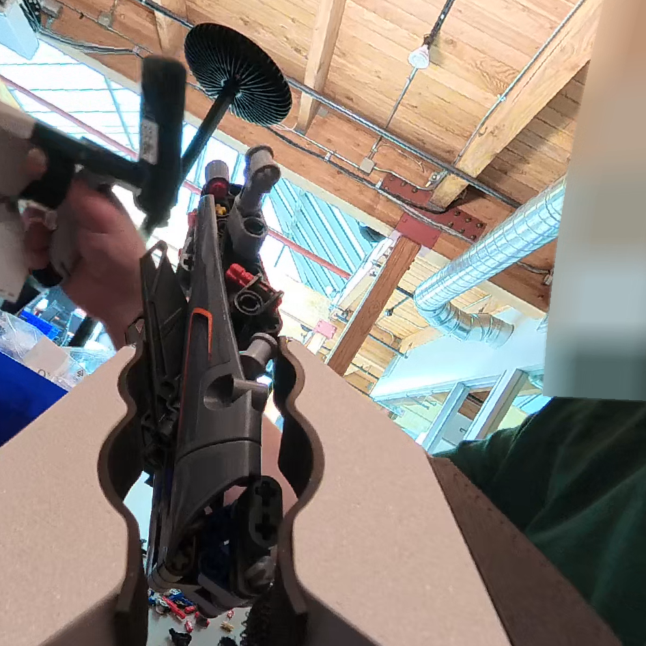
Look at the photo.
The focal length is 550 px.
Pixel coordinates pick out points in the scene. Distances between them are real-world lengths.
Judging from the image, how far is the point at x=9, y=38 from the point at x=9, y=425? ~4.96 m
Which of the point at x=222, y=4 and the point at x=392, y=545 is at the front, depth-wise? the point at x=392, y=545
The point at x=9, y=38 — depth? ~4.33 m
